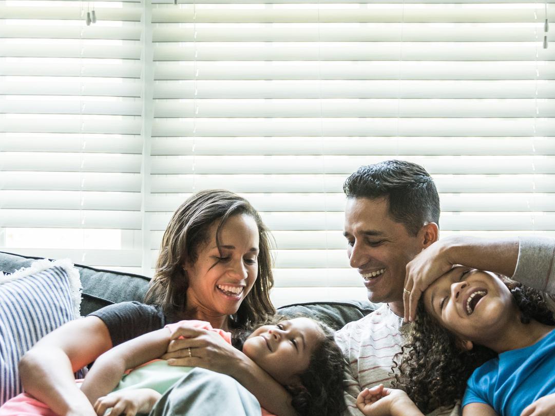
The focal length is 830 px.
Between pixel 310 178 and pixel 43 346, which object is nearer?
pixel 43 346

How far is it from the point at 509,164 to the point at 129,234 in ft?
3.87

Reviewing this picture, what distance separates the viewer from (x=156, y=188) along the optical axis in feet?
8.42

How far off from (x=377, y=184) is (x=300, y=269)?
0.62 m

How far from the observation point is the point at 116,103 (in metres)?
2.57

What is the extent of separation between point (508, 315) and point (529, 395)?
18cm

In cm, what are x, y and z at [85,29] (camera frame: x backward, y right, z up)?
(-259, -58, 54)

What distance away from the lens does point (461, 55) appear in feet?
8.25

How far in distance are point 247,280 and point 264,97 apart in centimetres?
75

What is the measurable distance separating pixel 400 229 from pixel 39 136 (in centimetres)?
123

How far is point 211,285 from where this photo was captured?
1.96 m

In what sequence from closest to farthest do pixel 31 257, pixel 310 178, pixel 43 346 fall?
1. pixel 43 346
2. pixel 31 257
3. pixel 310 178

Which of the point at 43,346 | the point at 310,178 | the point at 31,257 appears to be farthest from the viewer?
the point at 310,178

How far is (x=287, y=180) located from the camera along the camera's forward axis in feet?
8.30

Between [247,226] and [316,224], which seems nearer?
[247,226]

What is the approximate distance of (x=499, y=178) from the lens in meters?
2.50

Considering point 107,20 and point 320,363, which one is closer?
point 320,363

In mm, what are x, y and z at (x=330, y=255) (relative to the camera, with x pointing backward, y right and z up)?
(-2518, 161, -144)

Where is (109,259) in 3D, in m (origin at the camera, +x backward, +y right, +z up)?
(-2.55, -0.51, -0.16)

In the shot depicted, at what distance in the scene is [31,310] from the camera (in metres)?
1.85

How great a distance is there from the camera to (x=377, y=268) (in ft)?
6.46

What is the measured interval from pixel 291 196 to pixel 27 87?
87 centimetres

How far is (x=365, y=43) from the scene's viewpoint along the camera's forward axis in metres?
2.56
